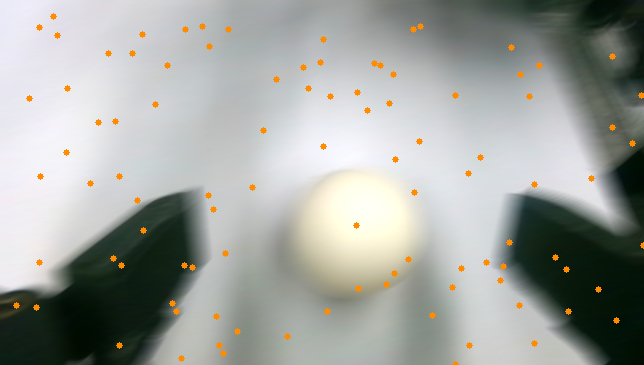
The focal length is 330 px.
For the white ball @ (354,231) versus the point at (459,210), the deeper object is the point at (459,210).
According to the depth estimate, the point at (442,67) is 16.2 cm from the camera.
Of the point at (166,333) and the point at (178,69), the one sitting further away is the point at (178,69).
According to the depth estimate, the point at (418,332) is 11.2 cm from the camera.
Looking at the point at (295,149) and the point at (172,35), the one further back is the point at (172,35).
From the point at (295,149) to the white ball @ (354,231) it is 6.0 cm.
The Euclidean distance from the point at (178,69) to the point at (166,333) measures 11.6 cm.
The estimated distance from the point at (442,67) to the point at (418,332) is 12.2 cm.
